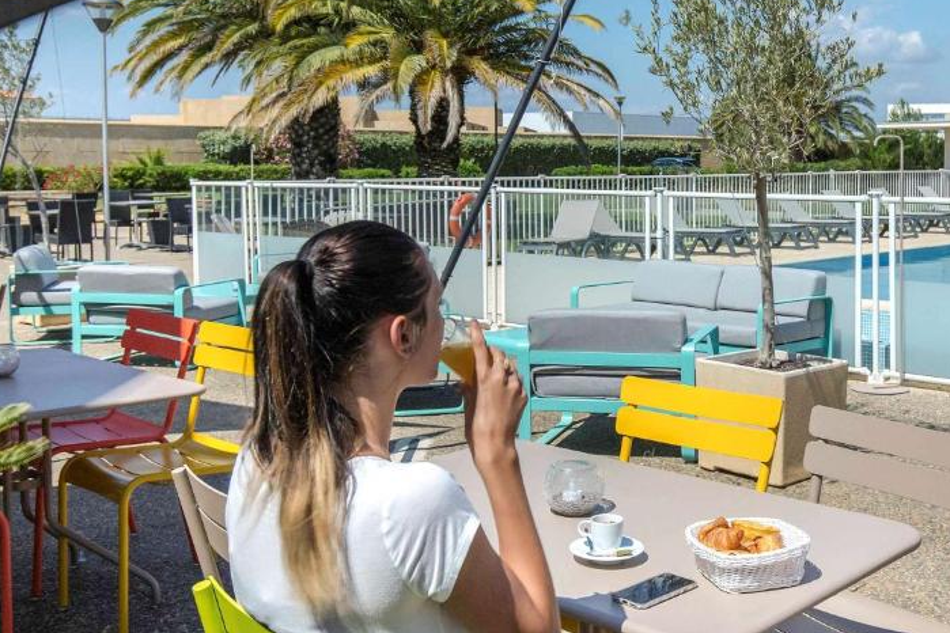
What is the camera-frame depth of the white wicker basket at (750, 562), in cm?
228.1
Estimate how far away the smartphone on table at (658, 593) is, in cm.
226.6
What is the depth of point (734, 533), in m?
2.377
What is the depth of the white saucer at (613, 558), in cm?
247.3
